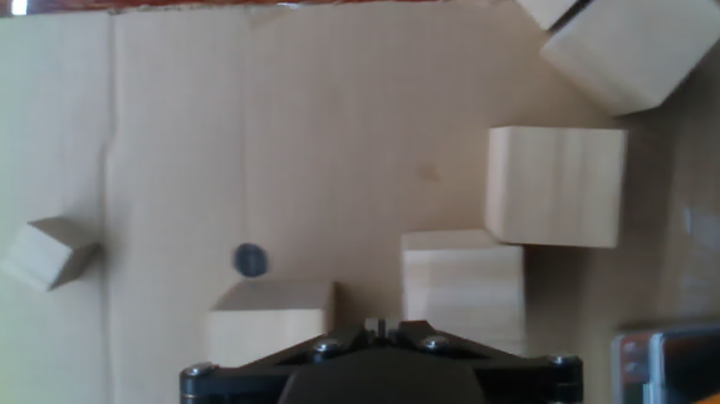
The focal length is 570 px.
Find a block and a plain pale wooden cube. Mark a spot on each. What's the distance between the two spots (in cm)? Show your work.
Block: at (554, 182), depth ≈ 29.1 cm
Plain pale wooden cube: at (632, 44), depth ≈ 29.0 cm
Offset across the image ≈ 8.0 cm
Depth offset = 29.1 − 29.0 = 0.1 cm
Total distance = √(offset across the image² + depth offset²) = √(8.0² + 0.1²) = 8.0 cm
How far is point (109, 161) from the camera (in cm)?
35.0
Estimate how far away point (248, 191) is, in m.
0.35
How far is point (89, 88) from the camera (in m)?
0.35
